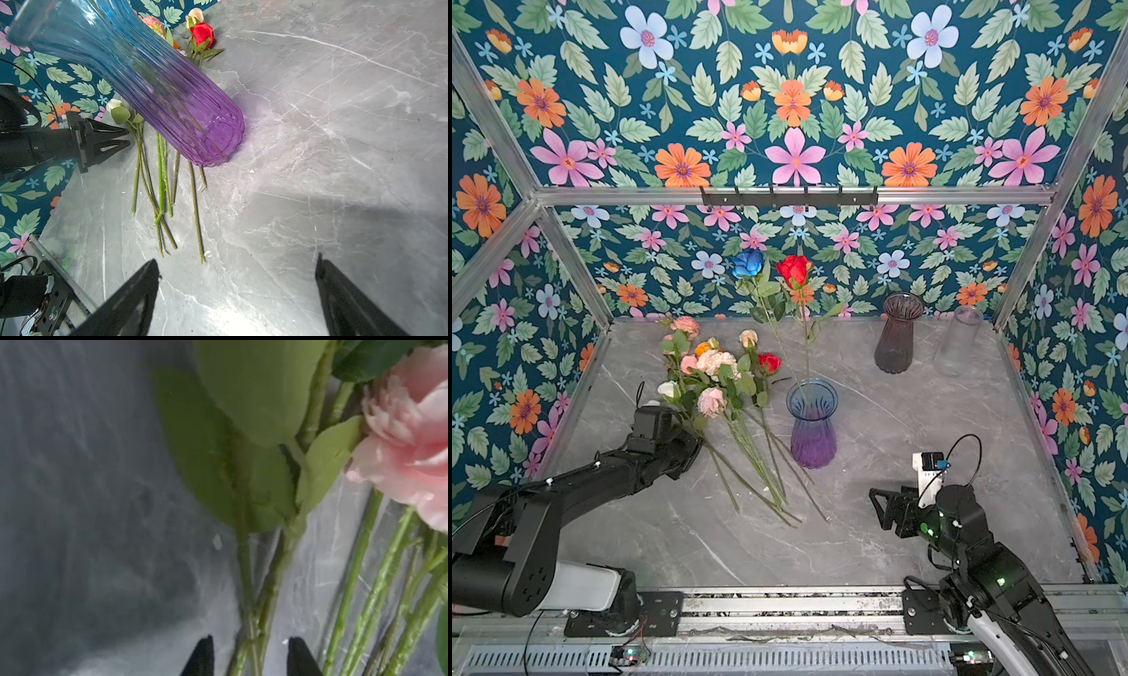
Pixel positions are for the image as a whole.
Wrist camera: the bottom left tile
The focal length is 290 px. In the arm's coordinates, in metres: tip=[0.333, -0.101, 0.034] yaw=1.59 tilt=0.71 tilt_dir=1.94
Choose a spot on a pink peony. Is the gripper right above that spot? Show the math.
Pink peony: at (446, 437)
Spot straight below the gripper: (250, 657)
Gap right in the image ≈ 0.068 m
Gap up in the image ≈ 0.064 m
Image right, in the arm's axes = (cos(yaw), sin(yaw)) = (cos(1.59), sin(1.59)) = (-0.019, 1.000)
Image up, in the arm's axes = (-sin(yaw), cos(yaw)) = (-1.000, -0.019)
Move = gap right × image right + gap up × image up = 0.068 × (-0.019, 1.000) + 0.064 × (-1.000, -0.019) = (-0.065, 0.067) m
New position = tip + move = (0.333, -0.101) + (-0.065, 0.067) = (0.268, -0.034) m
Distance to move = √((-0.065)² + 0.067²) = 0.093 m
Lined up (within 0.02 m)? 0.093 ≥ 0.02, so no
